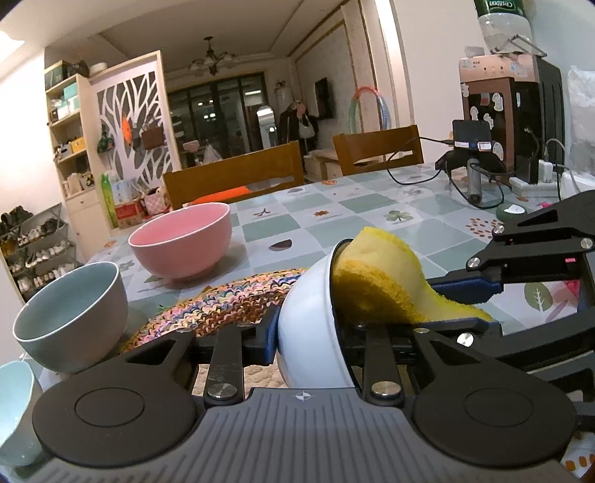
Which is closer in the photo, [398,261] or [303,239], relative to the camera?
[398,261]

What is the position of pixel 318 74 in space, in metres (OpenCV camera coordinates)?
(0.224, -2.749, 3.946)

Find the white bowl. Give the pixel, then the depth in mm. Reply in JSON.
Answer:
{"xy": [312, 320], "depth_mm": 91}

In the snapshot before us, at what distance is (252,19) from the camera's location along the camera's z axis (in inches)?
115.12

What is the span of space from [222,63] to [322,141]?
217.1 cm

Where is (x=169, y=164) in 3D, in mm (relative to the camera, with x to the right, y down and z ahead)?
(-1302, -769, 2400)

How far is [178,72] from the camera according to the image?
3.785 m

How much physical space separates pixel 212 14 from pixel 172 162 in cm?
210.4

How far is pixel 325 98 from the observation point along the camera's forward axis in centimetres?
391.3

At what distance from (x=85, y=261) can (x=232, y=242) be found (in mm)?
2548

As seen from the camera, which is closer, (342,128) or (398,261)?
(398,261)

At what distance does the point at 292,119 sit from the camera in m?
4.631

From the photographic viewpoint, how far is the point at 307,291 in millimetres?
102

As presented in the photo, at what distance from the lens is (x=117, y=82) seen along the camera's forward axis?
1.896 metres

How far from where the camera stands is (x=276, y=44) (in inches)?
162.39

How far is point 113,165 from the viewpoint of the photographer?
2.190 meters

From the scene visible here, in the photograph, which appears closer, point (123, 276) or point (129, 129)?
point (123, 276)

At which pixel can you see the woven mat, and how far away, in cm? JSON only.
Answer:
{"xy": [223, 301], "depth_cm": 30.4}

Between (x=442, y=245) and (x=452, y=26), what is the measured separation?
3.366ft
